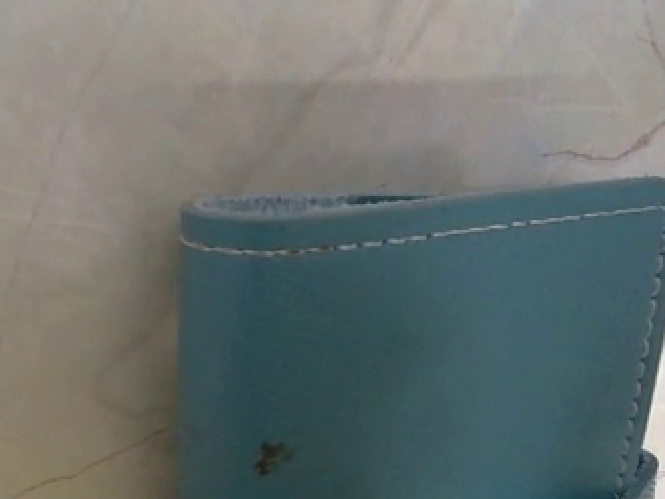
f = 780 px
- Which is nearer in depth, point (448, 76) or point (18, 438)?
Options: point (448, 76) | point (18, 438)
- point (18, 438)
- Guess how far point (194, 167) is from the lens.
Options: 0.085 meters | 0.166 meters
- 0.085 meters
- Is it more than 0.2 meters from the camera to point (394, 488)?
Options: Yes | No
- No
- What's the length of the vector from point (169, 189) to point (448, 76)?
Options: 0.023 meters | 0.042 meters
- 0.042 meters
